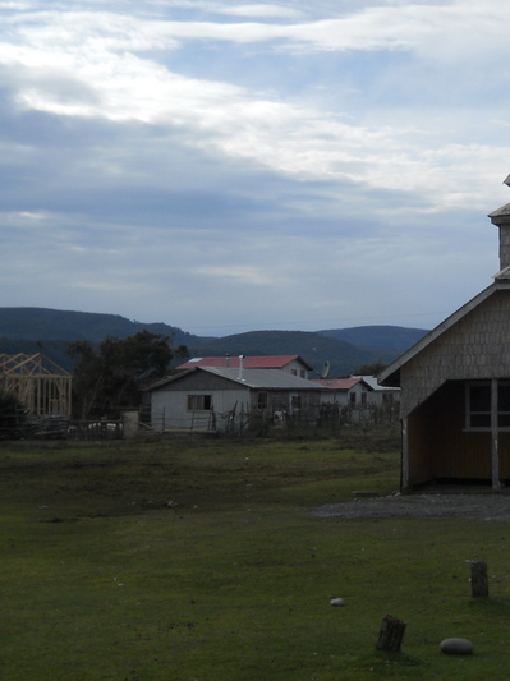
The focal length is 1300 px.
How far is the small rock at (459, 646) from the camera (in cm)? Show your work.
Edges: (439, 646), (474, 646)
Physical size ≈ 24.7 cm
Size in the image = 474 - 439 = 35 px
Distance = focal length * physical size / size in the image = 1300 * 24.7 / 35 = 917.4 cm
